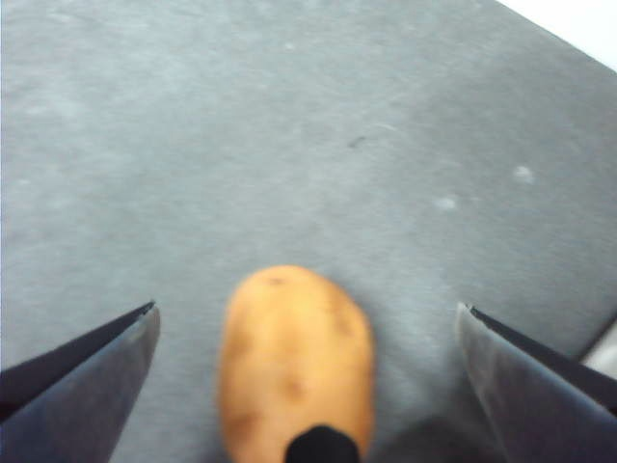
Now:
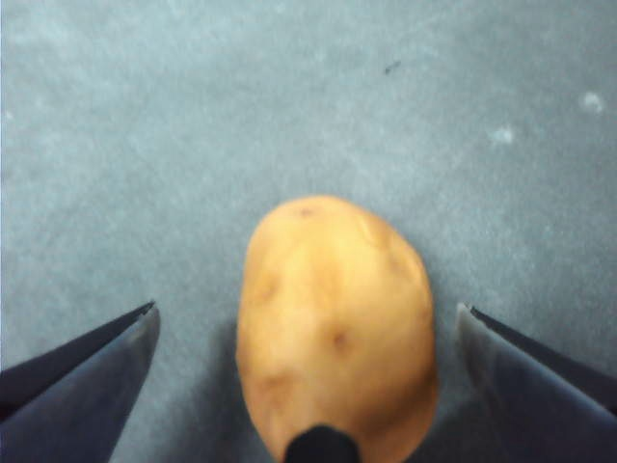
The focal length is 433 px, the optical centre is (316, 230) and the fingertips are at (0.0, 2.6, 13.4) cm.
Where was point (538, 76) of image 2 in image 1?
[479, 151]
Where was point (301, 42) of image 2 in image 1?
[280, 118]
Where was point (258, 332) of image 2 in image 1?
[237, 379]
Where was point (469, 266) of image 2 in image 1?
[413, 317]
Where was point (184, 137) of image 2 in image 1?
[177, 203]
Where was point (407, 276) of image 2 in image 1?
[353, 334]
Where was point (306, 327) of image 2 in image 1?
[271, 378]
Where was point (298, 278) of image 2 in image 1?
[268, 338]
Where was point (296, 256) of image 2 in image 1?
[266, 318]
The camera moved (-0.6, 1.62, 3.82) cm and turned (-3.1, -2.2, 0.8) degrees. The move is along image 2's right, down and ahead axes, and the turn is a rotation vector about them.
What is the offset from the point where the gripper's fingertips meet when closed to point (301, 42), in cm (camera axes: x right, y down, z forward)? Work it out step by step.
Same point in image 1: (280, 118)
Lens distortion: small
With the camera's turn undone = (280, 118) rotated by (3.1, 2.2, -0.8) degrees = (295, 93)
Parallax in y = 93 - 42 = 51 px
Pixels from centre = 93 - 230 = -137 px
Depth = (focal length · move down - pixels from centre · move ahead) / parallax = (433 · 1.62 - (-137) · 3.82) / 51 = (701.46 - (-523.34)) / 51 = 1224.8 / 51 = 24.0 cm
Right of the camera = (x - centre x) · depth / focal length = (301 - 316) · 24.0 / 433 = -0.8 cm
Down from the camera = (y - centre y) · depth / focal length = (42 - 230) · 24.0 / 433 = -10.4 cm
Offset = (right, down, depth) - fingertips = (-0.8, -10.4, 24.0) - (0.0, 2.6, 13.4) = (-0.8, -13.0, 10.6) cm
Between the fingers? no
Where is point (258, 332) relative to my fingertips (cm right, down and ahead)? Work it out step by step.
Same point in image 1: (237, 379)
Lens distortion: small
With the camera's turn undone = (237, 379) rotated by (3.1, 2.2, -0.8) degrees = (257, 353)
Parallax in y = 353 - 332 = 21 px
Pixels from centre = 353 - 230 = 123 px
Depth = (focal length · move down - pixels from centre · move ahead) / parallax = (433 · 1.62 - 123 · 3.82) / 21 = (701.46 - 469.86) / 21 = 231.6 / 21 = 11.0 cm
Right of the camera = (x - centre x) · depth / focal length = (258 - 316) · 11.0 / 433 = -1.5 cm
Down from the camera = (y - centre y) · depth / focal length = (332 - 230) · 11.0 / 433 = 2.6 cm
Offset = (right, down, depth) - fingertips = (-1.5, 2.6, 11.0) - (0.0, 2.6, 13.4) = (-1.5, 0.0, -2.4) cm
Between the fingers? yes
